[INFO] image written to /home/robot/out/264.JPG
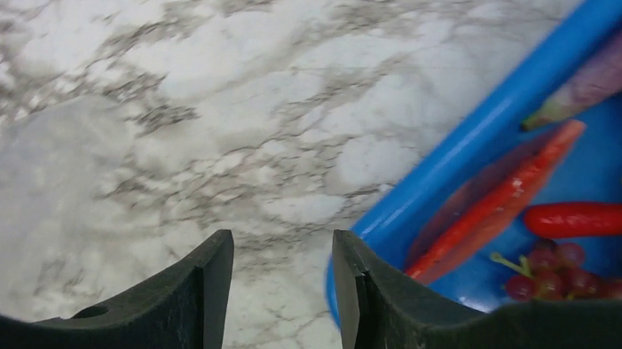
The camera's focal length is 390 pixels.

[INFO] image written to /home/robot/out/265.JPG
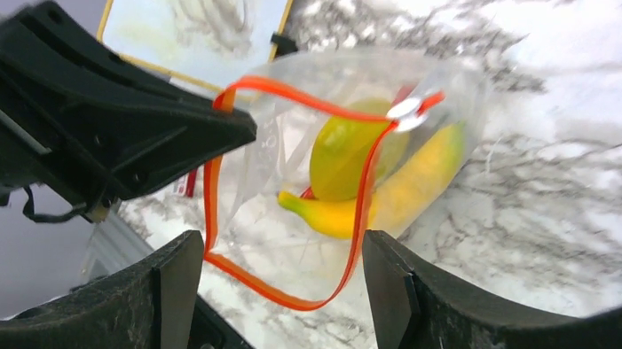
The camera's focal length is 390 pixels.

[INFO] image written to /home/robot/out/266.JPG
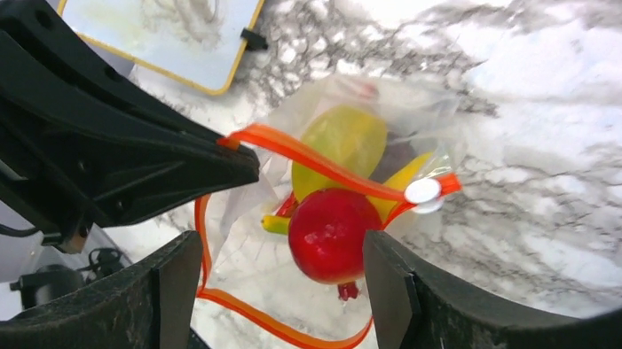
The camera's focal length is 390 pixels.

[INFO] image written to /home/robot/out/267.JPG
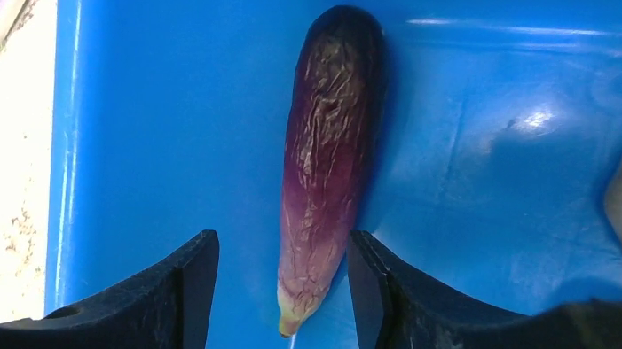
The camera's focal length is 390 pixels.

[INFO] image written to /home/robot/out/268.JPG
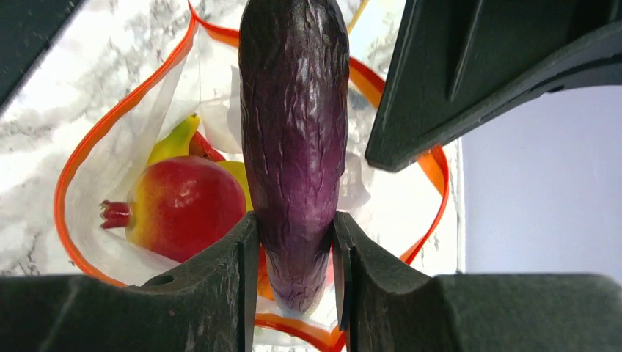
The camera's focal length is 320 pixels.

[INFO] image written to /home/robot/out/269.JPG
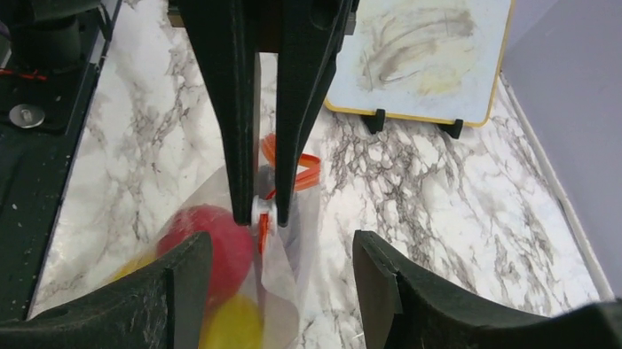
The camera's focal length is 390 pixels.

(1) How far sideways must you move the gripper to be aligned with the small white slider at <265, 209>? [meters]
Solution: For the fingers to line up with the small white slider at <265, 209>, the hand should shift 0.007 meters left.
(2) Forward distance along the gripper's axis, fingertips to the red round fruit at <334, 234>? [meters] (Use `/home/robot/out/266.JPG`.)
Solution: Along the tool axis, the red round fruit at <334, 234> sits beyond the tool tip by 0.064 meters.
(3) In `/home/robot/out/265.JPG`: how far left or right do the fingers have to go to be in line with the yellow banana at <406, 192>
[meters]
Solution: Laterally, the yellow banana at <406, 192> lies away from the gripper tips by 0.082 meters right.
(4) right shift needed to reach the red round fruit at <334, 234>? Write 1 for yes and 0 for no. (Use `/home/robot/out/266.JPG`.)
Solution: 1
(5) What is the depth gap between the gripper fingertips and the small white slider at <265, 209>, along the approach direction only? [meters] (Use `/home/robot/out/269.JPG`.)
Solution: Measured along the approach axis, the fingertips are short of the small white slider at <265, 209> by 0.006 meters.
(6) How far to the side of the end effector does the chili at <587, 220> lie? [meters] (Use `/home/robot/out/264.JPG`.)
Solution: Seen from the wrist camera, the chili at <587, 220> is offset from the fingertips by 0.208 meters right.
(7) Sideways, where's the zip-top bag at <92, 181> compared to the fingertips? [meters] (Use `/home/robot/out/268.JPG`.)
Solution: With respect to the gripper tips, the lateral displacement of the zip-top bag at <92, 181> is 0.187 meters left.
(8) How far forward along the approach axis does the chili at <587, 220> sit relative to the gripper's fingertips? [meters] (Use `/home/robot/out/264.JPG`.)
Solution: The approach-axis offset between the TCP and the chili at <587, 220> is 0.070 meters.
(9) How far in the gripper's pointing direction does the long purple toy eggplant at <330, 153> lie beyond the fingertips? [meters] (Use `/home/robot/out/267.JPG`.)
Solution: The forward distance from the fingertips along the tool axis to the long purple toy eggplant at <330, 153> is 0.034 meters.
